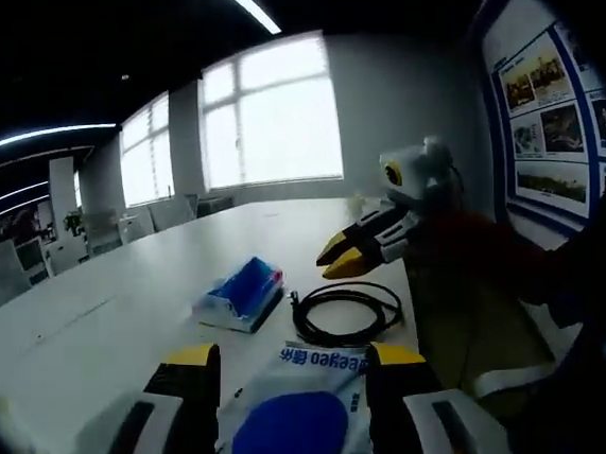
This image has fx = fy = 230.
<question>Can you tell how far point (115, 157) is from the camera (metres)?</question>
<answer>roughly 3.37 m</answer>
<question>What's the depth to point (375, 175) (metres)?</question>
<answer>roughly 2.06 m</answer>
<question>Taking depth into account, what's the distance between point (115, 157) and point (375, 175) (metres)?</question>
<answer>roughly 4.95 m</answer>
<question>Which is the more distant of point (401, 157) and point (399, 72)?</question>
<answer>point (399, 72)</answer>
